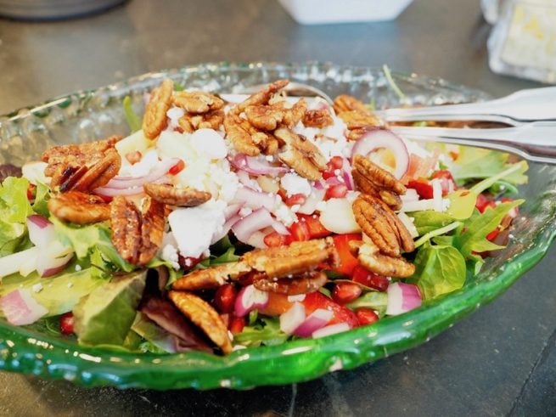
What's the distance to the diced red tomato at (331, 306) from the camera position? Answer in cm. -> 32.2 cm
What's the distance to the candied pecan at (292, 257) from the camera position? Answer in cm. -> 30.6 cm
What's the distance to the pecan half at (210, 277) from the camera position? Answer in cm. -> 31.0 cm
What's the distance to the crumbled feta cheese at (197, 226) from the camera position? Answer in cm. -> 31.6 cm
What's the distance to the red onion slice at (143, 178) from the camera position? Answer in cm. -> 33.9 cm
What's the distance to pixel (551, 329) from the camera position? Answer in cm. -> 36.5 cm
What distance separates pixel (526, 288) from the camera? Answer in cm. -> 38.7 cm
